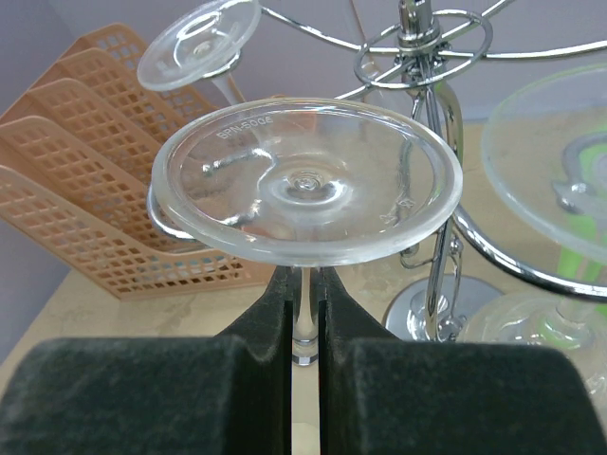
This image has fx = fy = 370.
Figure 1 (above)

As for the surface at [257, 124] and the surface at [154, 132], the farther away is the surface at [154, 132].
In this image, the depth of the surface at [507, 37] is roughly 496 mm.
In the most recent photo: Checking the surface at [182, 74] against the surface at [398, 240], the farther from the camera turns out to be the surface at [182, 74].
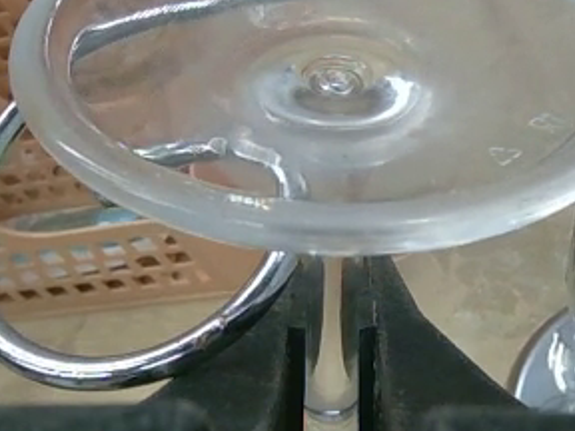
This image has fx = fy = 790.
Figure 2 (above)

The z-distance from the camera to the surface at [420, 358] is 93 mm.
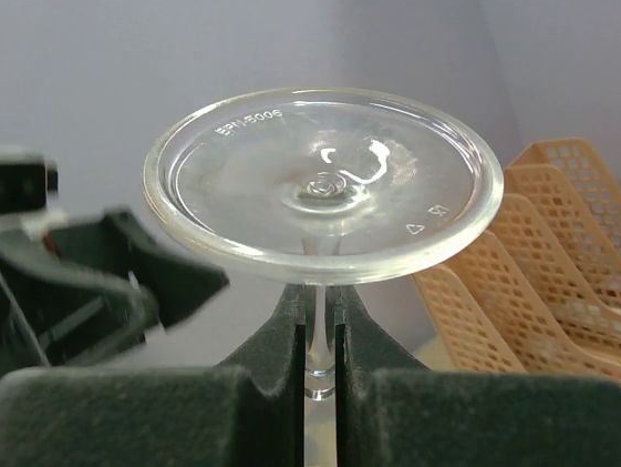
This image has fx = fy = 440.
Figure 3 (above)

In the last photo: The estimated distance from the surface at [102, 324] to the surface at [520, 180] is 609 mm.
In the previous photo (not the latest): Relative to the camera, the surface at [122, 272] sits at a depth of 481 mm.
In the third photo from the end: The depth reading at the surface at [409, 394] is 32 mm.
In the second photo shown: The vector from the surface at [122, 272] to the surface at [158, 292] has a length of 28 mm.
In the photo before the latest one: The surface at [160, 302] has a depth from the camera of 508 mm.
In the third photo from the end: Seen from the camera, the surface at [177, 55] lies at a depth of 185 mm.
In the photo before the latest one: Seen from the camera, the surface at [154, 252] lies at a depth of 458 mm.
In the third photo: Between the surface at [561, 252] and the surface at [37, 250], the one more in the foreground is the surface at [37, 250].
